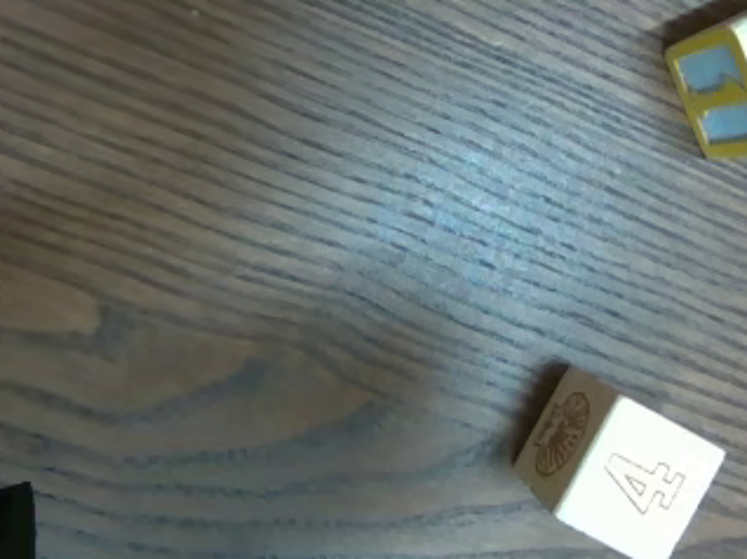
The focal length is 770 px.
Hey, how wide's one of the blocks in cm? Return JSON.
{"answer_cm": 4.0}
